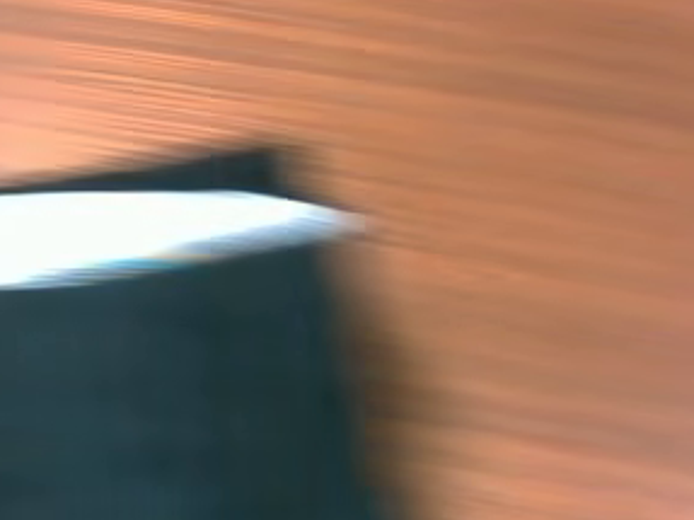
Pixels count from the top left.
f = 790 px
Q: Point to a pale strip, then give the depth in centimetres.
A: (18, 233), 30 cm
